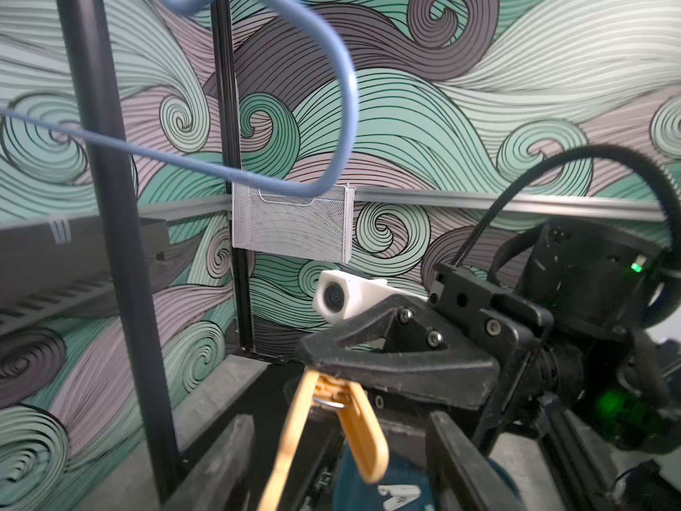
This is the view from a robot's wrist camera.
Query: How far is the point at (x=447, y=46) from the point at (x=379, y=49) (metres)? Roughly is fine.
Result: 0.13 metres.
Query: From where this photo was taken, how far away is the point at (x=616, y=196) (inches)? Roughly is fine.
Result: 21 inches.
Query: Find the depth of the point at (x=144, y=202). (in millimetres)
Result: 503 millimetres.
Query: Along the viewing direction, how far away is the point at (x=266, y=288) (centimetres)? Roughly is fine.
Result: 78 centimetres.
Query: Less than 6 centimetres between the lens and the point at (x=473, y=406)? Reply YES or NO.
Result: NO.
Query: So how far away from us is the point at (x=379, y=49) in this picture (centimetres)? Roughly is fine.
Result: 57 centimetres.
